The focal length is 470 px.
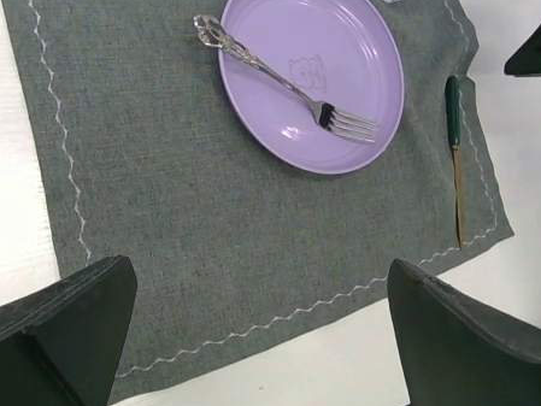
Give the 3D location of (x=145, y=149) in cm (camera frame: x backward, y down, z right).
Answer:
(-37.5, -4.2, -9.9)

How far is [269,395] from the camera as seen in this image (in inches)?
15.57

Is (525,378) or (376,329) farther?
(376,329)

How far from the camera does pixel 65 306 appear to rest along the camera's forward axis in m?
0.10

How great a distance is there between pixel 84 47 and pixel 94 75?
22mm

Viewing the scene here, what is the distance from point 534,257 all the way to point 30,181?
1.847 feet

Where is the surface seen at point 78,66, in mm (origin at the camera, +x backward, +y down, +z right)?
(-360, -104, -146)

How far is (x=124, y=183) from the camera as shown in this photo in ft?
1.20

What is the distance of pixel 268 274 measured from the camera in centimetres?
41.0

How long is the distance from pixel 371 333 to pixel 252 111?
23.8 cm

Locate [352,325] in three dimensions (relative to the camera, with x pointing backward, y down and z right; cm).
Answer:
(-44.3, 11.6, 7.7)

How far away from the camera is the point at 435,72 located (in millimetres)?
536

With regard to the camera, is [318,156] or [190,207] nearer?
[190,207]

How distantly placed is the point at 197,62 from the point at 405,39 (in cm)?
24.8

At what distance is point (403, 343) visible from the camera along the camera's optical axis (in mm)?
129

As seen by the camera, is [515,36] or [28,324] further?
[515,36]

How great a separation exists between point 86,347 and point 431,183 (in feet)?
1.50

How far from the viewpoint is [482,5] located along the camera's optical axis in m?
0.59

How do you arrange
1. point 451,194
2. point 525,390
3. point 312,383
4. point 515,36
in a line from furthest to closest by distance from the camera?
point 515,36 → point 451,194 → point 312,383 → point 525,390

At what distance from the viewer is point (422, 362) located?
0.365 ft

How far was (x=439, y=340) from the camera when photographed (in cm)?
10.0

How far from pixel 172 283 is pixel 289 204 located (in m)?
0.13

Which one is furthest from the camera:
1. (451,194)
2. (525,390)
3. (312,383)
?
(451,194)
